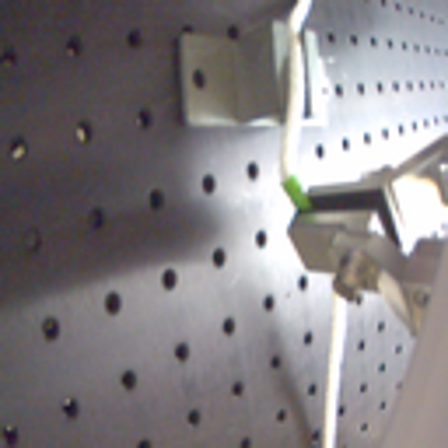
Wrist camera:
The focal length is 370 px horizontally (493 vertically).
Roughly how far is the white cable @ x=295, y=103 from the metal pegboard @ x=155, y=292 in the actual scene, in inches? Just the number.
3.1

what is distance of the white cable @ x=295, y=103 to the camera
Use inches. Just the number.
5.4

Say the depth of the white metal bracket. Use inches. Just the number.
6.1

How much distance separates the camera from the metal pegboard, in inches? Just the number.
5.7

